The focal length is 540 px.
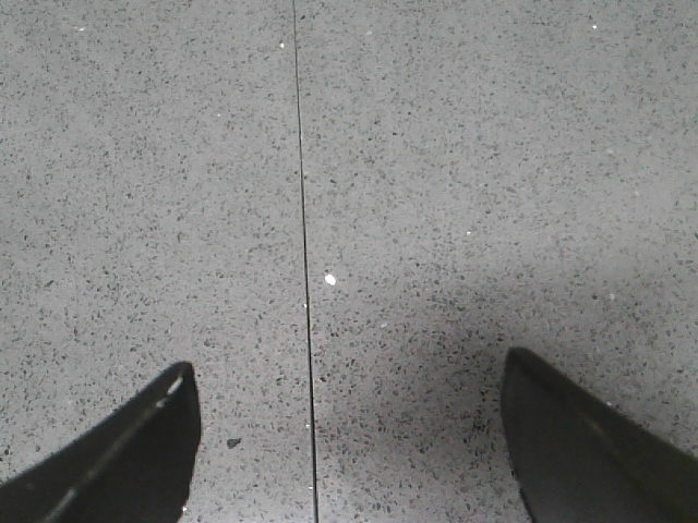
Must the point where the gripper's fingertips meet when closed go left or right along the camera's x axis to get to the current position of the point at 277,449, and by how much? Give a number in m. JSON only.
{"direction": "left", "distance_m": 0.038}

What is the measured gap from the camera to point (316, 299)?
0.304 meters

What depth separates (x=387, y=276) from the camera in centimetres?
30.4

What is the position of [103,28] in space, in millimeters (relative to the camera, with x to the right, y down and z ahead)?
(-175, -158, 390)

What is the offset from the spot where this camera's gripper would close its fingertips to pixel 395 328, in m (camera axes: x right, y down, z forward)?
(0.024, 0.012, 0.177)

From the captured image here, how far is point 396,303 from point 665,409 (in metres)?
0.142

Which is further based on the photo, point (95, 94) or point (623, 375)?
point (95, 94)

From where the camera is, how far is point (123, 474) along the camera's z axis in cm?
7.9

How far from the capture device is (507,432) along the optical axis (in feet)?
0.368

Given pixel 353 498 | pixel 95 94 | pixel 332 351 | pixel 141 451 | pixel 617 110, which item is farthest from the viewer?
pixel 95 94

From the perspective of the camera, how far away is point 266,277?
311 millimetres

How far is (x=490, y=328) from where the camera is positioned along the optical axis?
28.9 cm

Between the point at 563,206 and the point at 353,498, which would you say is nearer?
the point at 353,498

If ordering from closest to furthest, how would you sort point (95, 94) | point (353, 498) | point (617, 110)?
point (353, 498) → point (617, 110) → point (95, 94)

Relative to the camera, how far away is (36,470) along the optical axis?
0.246 feet

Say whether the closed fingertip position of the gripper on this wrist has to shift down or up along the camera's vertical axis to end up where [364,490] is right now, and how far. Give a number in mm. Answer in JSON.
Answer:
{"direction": "down", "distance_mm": 88}

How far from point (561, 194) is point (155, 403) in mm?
276

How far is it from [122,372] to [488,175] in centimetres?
23.7

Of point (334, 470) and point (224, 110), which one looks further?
point (224, 110)

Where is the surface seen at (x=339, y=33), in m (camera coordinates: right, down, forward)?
(-0.004, -0.148, 0.369)

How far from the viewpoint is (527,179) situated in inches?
12.50

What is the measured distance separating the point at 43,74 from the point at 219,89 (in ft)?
0.427

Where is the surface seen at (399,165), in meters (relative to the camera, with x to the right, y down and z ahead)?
(0.033, -0.051, 0.329)

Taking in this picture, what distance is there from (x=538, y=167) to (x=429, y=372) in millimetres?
138

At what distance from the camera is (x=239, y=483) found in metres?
0.274

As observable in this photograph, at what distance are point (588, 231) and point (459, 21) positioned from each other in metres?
0.166

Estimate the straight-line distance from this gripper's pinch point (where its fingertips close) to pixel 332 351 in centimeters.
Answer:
17.8
